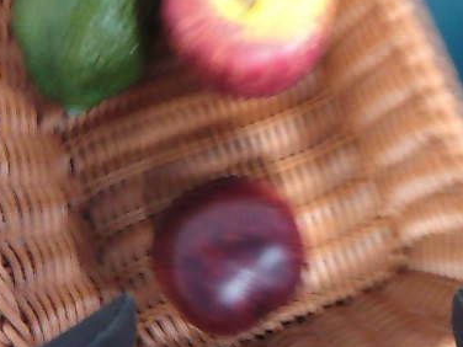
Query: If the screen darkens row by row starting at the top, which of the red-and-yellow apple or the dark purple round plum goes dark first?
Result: the red-and-yellow apple
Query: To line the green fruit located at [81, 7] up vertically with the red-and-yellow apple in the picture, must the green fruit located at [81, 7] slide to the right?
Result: yes
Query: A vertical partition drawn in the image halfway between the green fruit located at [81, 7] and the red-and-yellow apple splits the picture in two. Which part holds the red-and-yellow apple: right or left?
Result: right
